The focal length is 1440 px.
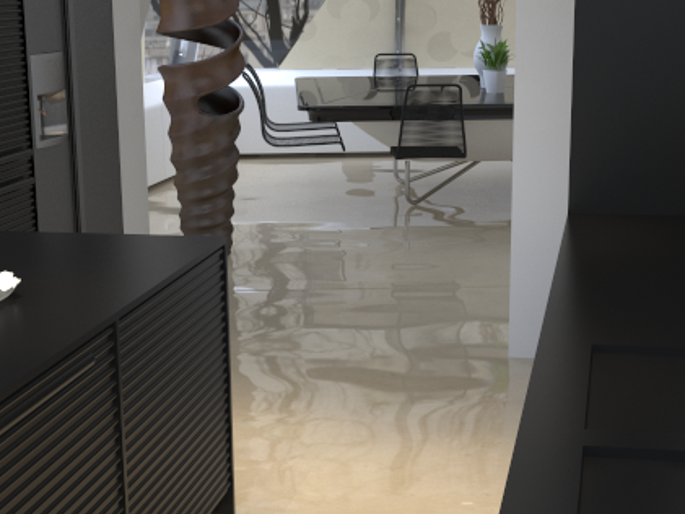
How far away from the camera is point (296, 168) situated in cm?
1197

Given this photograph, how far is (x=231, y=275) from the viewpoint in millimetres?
7792

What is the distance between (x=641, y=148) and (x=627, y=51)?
297 millimetres

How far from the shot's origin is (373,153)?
42.2 feet

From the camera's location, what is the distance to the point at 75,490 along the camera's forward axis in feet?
10.0

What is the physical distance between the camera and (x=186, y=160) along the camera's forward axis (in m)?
8.12

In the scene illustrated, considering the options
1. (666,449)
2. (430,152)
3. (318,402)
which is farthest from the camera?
(430,152)

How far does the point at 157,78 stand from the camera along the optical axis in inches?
468

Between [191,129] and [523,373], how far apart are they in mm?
2954

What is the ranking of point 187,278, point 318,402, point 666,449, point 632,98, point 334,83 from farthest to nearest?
point 334,83
point 318,402
point 632,98
point 187,278
point 666,449

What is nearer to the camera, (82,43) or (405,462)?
(405,462)

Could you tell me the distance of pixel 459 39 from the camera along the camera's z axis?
12.8 meters

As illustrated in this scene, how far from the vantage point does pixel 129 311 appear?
11.1ft

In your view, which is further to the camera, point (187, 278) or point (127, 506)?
point (187, 278)

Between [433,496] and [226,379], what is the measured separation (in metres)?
0.77

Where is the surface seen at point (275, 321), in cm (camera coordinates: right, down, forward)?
(-31, 30, 677)

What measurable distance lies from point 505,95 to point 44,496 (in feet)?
23.8

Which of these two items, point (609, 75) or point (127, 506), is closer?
point (127, 506)

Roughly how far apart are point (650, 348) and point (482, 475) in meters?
1.82

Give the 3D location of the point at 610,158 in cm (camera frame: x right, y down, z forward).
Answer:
(82, -30, 446)

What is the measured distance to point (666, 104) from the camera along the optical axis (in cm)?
440

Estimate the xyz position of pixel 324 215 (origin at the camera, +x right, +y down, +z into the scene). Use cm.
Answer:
(-12, -27, 968)

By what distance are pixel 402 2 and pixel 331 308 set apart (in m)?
5.93
